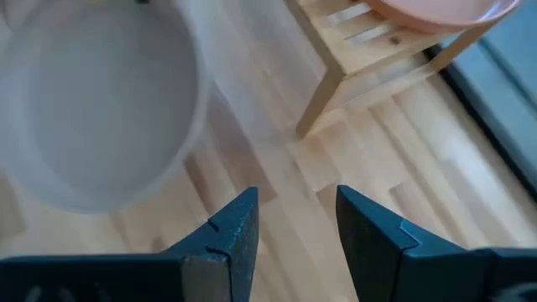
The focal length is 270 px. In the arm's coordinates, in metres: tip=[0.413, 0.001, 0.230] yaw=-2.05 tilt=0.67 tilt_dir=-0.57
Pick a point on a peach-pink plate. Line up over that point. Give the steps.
Peach-pink plate: at (431, 16)
Spot straight below the gripper: (267, 225)
Error right in the picture ~ 0.125 m
Error up in the picture ~ 0.161 m
Picture right, in the arm's axes = (cos(yaw), sin(yaw)) = (cos(-2.05), sin(-2.05)) = (-0.461, -0.887)
Picture up, in the arm's axes = (-sin(yaw), cos(yaw)) = (0.887, -0.461)
Move = error right * picture right + error up * picture up = 0.125 * (-0.461, -0.887) + 0.161 * (0.887, -0.461) = (0.085, -0.185) m
New position = tip + move = (0.413, 0.001) + (0.085, -0.185) = (0.498, -0.184) m
Length of the move = sqrt(0.085**2 + (-0.185)**2) = 0.204 m
Lined up before the move (within 0.02 m)? 0.204 >= 0.02, so no
